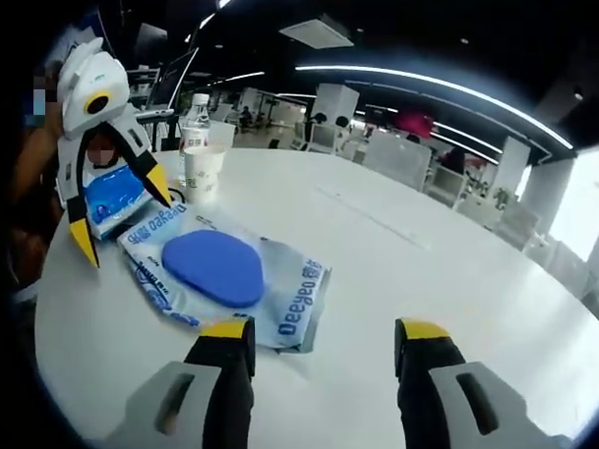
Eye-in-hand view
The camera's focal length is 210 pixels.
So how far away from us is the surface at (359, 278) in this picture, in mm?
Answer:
around 237 millimeters
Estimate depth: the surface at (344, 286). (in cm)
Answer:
around 22.0 centimeters
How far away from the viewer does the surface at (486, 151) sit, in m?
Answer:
around 3.048 meters
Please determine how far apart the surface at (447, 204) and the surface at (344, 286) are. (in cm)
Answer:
around 253.0 centimeters
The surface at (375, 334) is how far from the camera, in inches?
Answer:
around 6.5 inches
